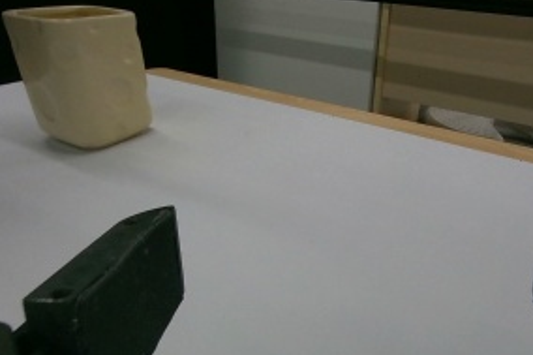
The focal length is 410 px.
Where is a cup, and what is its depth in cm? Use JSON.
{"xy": [76, 44], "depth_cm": 32.0}
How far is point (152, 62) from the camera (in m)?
1.33
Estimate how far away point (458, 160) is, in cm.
38.5
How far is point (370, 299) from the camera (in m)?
0.22
